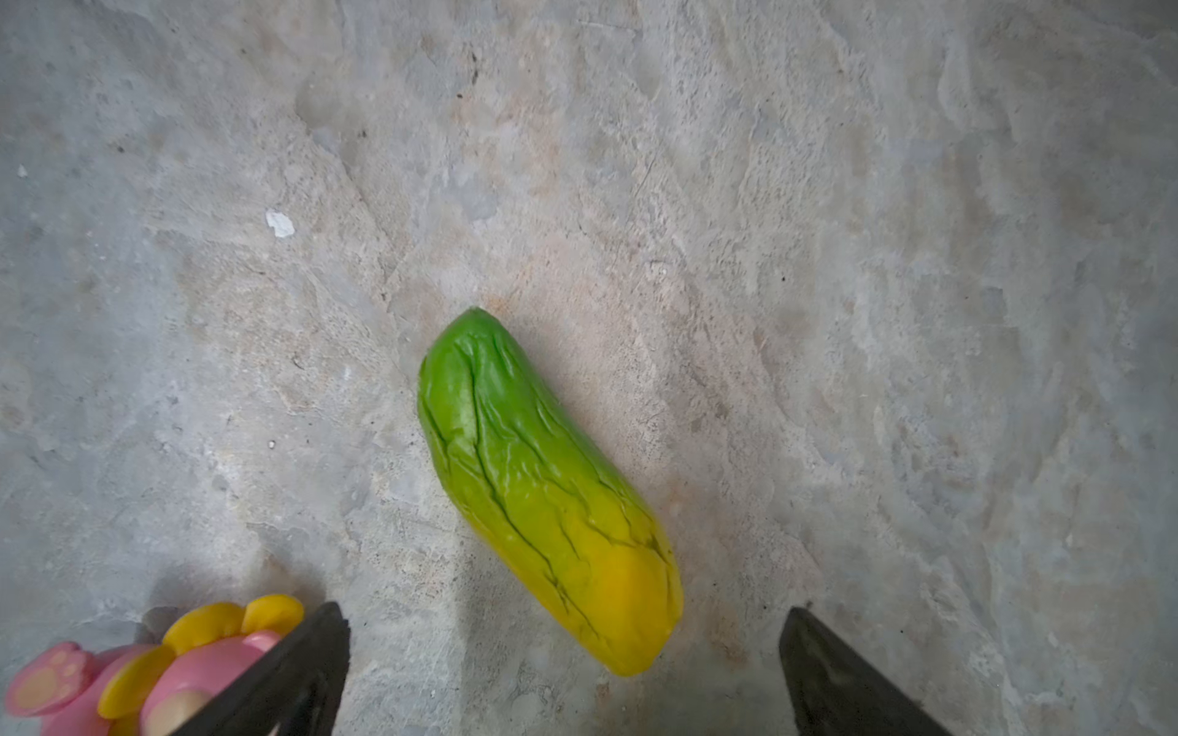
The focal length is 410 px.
The elongated green-to-yellow fruit measures 0.04 m across.
Looking through the camera, the elongated green-to-yellow fruit is about 0.12 m away.
The span of the elongated green-to-yellow fruit along its longest direction is 0.11 m.
